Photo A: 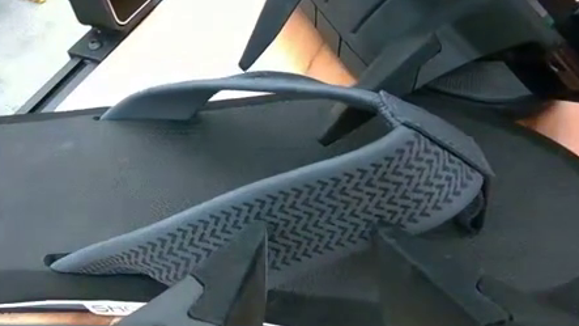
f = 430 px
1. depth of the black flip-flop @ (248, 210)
~4.6 inches
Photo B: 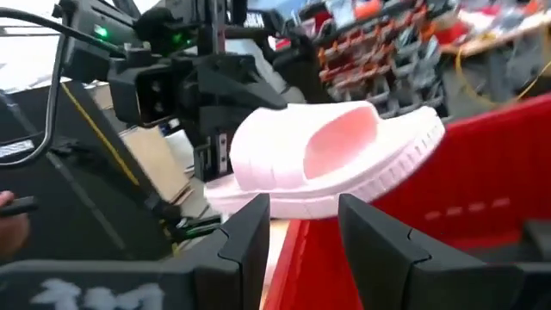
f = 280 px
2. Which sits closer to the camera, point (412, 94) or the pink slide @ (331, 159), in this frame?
the pink slide @ (331, 159)
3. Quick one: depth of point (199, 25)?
~9.7 inches
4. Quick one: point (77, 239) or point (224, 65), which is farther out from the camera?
point (77, 239)
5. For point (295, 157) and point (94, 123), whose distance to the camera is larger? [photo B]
point (94, 123)
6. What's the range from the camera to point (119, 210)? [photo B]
~91.3 inches
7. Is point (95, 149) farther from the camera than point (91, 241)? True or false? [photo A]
true
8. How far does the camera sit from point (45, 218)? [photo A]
~6.4 inches
